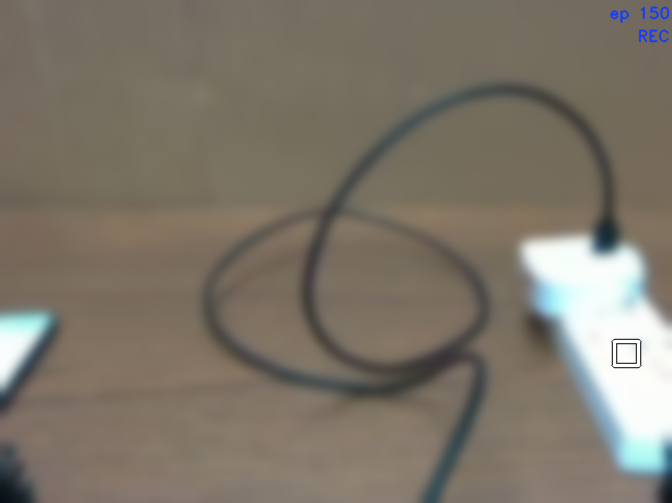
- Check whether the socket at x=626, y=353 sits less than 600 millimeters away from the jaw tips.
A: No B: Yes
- B
